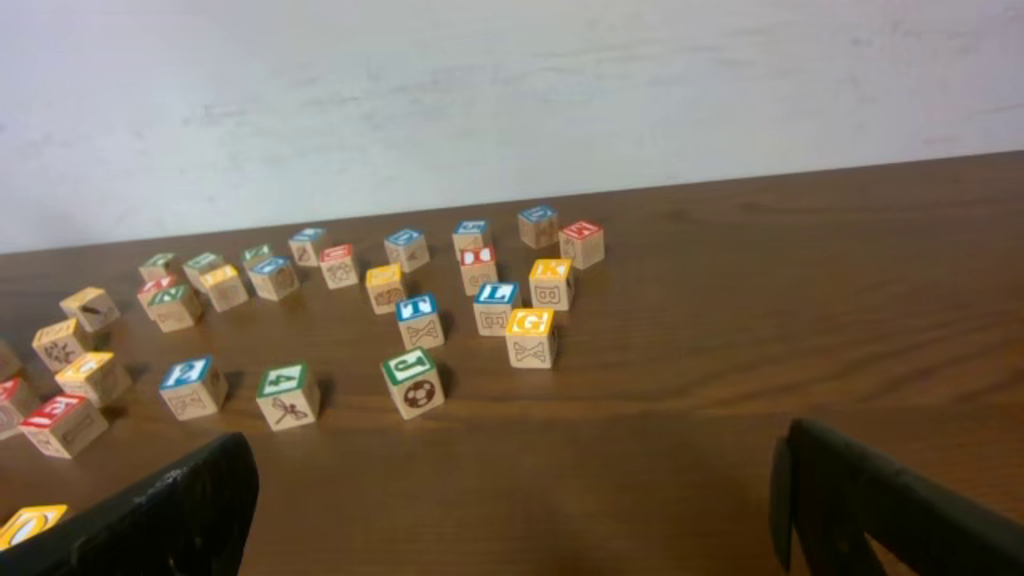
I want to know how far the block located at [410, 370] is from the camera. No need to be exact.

The block located at [410, 370] sits about 0.33 m away.

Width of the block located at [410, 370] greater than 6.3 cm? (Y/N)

N

